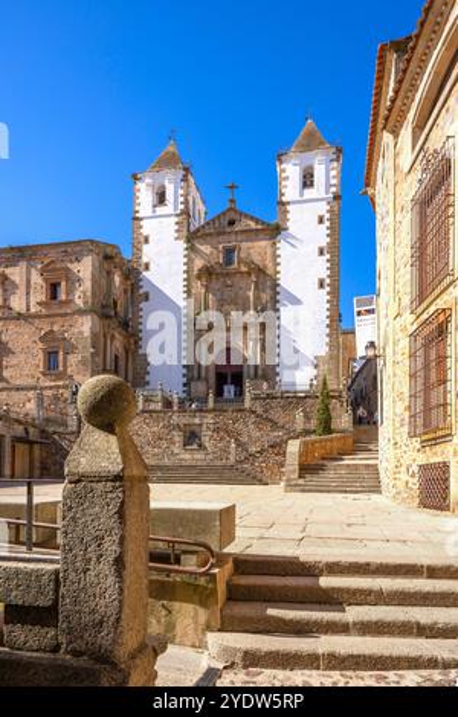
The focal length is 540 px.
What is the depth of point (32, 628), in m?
2.977
